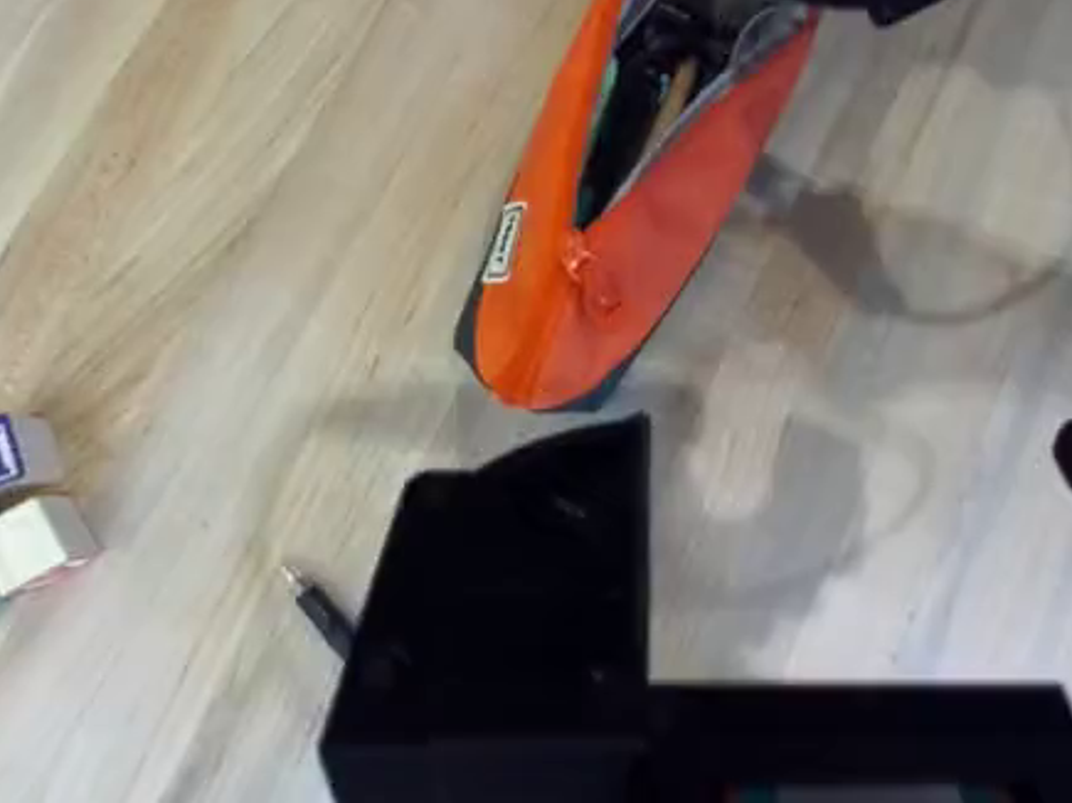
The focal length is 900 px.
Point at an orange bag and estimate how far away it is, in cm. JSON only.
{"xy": [686, 60], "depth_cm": 43.2}
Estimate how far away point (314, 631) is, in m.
0.405
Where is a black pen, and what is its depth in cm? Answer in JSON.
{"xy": [319, 607], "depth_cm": 40.0}
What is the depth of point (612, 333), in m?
0.370
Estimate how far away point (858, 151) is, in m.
0.465
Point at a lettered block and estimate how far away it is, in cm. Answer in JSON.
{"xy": [1, 449], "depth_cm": 37.2}
